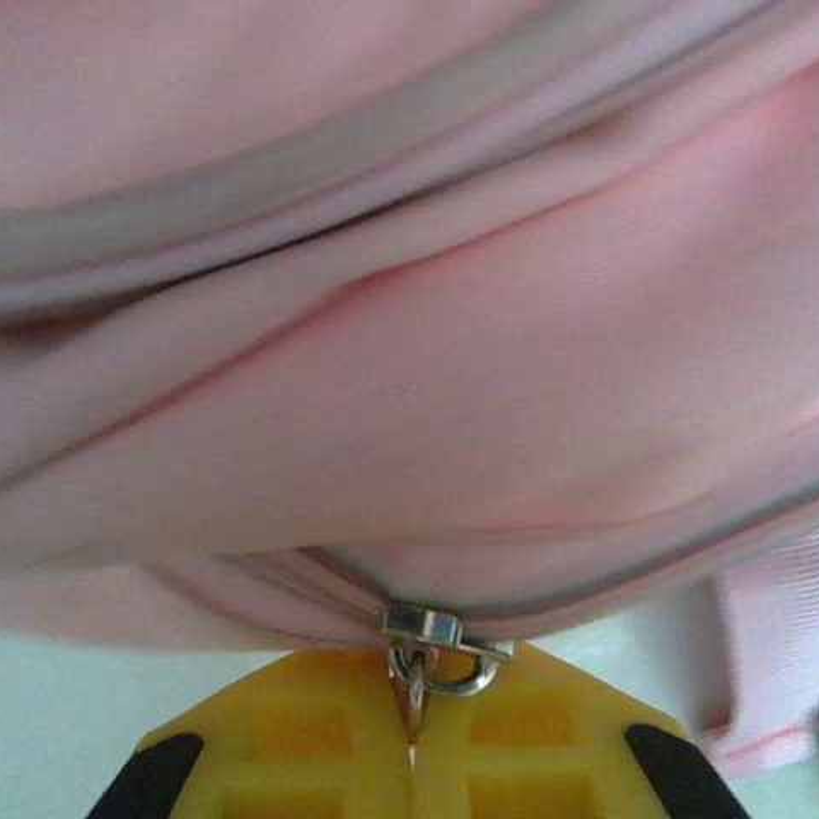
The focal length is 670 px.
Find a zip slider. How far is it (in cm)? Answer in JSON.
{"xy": [420, 630], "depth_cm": 7.2}
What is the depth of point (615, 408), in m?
0.08
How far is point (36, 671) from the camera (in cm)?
13.4
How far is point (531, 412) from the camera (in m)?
0.07
